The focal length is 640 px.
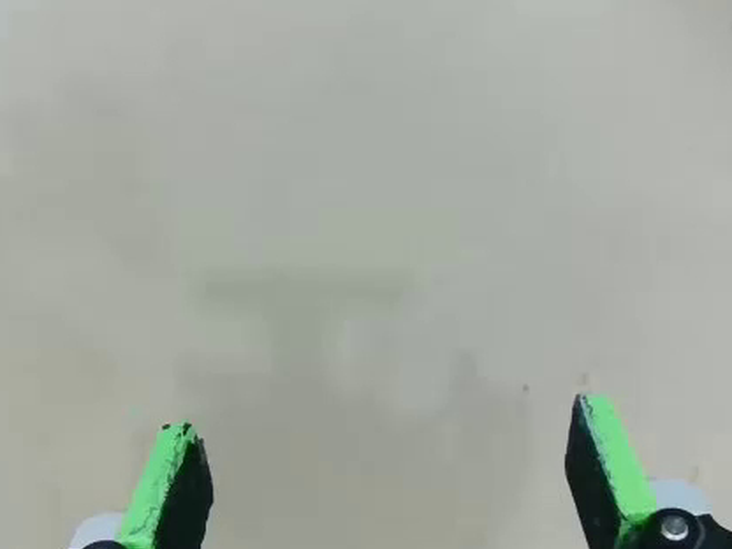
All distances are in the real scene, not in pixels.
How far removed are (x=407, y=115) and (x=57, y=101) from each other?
0.152m

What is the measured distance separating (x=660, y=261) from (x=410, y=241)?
0.396 feet

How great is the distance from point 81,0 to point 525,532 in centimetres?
30.9

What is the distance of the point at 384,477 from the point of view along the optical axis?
0.253 m

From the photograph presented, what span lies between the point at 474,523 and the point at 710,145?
0.708ft

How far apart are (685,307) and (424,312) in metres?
0.129

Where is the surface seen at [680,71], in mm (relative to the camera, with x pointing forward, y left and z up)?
(291, -163, 103)

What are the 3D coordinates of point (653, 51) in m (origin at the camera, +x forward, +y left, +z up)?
(0.289, -0.147, 0.112)

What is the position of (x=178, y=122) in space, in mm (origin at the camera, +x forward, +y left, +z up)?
(254, 78, 64)

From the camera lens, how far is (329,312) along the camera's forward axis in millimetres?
256

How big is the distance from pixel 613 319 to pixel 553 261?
0.039 metres

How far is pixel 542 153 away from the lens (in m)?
0.275

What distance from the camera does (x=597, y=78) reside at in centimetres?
28.3

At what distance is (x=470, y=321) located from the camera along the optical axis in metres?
0.264

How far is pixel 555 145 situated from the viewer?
0.276 m

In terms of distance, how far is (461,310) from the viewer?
10.37 inches

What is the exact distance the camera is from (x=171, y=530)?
0.105m

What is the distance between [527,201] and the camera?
0.891ft
